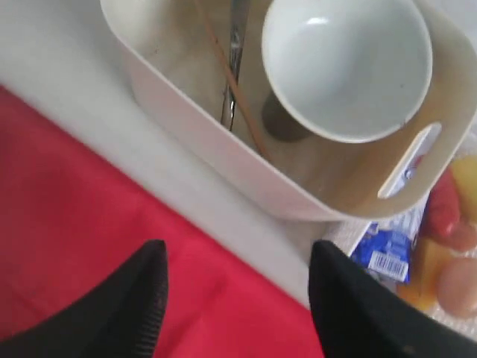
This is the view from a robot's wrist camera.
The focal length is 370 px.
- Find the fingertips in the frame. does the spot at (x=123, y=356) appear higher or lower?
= lower
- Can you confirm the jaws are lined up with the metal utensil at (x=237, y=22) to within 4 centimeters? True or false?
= false
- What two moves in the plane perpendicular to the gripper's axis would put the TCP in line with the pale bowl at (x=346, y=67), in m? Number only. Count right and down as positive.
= 0.086, -0.044
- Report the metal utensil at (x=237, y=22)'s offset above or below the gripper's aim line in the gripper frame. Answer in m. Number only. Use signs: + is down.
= -0.076
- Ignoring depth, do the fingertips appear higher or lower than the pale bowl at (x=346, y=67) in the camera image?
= lower
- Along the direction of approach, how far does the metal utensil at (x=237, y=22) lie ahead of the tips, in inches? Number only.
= 8.7
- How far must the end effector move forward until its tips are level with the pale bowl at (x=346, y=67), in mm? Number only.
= 193
